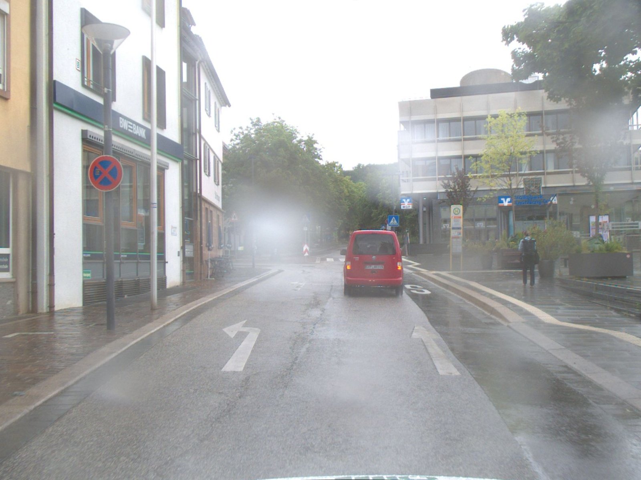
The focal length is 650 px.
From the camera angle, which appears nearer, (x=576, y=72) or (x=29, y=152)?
(x=576, y=72)

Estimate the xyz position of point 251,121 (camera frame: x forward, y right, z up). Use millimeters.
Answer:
(61784, -6531, 10800)

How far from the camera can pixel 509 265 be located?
30418 millimetres

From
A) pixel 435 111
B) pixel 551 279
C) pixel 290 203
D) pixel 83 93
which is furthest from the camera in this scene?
pixel 435 111

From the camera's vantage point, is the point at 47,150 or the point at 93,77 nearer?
the point at 47,150

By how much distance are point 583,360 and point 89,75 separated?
1340 centimetres

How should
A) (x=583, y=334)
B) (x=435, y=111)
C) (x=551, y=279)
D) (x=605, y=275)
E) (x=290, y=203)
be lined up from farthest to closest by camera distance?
(x=435, y=111), (x=290, y=203), (x=551, y=279), (x=605, y=275), (x=583, y=334)

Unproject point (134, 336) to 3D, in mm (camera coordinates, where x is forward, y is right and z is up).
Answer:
(10326, -2912, -1445)

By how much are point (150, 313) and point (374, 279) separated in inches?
258

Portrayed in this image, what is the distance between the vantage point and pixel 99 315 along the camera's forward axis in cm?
1322

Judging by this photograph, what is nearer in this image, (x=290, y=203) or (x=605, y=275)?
(x=605, y=275)

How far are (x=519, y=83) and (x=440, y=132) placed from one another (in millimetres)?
54863

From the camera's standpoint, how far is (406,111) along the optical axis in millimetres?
63046

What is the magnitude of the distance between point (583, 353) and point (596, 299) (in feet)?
22.8

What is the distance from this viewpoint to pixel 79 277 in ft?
50.0

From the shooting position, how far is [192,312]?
14.3m

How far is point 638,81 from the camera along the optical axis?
10773 millimetres

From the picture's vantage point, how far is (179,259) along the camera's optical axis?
859 inches

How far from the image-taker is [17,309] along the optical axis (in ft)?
44.2

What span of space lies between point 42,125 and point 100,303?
4282 mm

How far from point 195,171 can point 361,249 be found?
33.1 feet

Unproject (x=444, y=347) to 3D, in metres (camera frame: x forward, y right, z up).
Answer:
(9.43, 1.82, -1.50)

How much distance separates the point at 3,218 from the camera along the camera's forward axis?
13790 mm
